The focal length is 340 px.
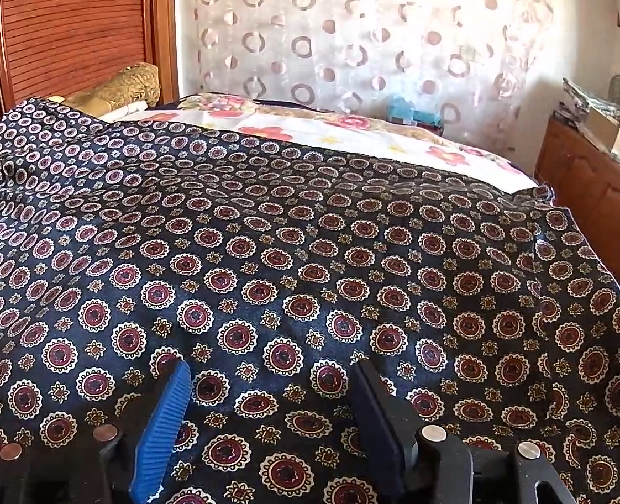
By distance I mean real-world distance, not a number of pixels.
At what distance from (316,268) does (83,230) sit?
0.143 metres

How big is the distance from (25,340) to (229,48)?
96.21 inches

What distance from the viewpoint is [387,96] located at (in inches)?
78.92

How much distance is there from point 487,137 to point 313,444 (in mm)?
2307

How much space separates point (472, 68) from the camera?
172.5cm

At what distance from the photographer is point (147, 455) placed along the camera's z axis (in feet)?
0.209

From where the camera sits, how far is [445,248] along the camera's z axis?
17.0 cm

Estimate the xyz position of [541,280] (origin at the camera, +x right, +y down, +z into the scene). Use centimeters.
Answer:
(11.8, 1.1, 14.6)

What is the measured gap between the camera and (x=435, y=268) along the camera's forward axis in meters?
0.163

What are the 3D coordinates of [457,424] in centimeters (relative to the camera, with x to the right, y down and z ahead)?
(5.7, 6.1, 10.8)

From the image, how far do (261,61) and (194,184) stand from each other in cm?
222.0

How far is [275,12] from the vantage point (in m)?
1.826

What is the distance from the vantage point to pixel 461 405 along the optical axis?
4.53 inches

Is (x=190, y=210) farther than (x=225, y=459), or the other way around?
(x=190, y=210)

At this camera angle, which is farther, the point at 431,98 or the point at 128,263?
the point at 431,98

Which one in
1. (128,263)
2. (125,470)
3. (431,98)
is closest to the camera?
(125,470)

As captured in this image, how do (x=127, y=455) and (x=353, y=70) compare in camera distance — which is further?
(x=353, y=70)

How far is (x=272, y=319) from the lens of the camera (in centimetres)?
13.3

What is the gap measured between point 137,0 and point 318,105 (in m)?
1.360

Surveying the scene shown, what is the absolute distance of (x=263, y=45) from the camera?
197.7 cm

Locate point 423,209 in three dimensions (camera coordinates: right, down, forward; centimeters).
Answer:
(6.6, -2.5, 19.3)

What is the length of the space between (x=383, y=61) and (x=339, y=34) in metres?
0.312

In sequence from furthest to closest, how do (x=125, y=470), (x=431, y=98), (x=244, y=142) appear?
(x=431, y=98) > (x=244, y=142) > (x=125, y=470)
